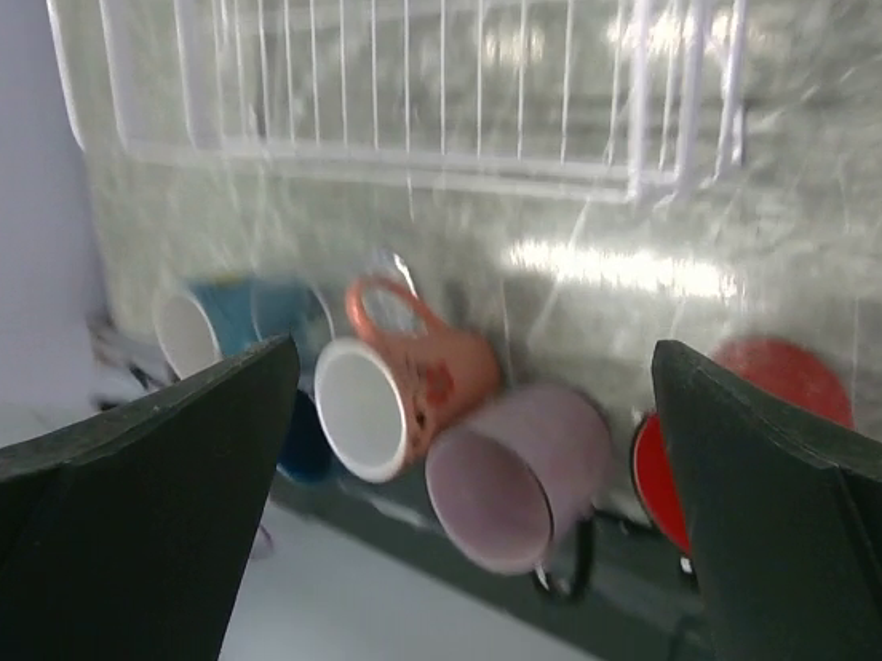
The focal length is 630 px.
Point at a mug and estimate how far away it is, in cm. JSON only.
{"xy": [390, 388], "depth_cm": 36.7}
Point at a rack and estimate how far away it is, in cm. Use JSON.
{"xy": [542, 45], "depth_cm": 36.4}
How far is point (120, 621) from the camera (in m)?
0.082
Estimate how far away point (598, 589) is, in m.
0.427
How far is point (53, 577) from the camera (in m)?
0.070
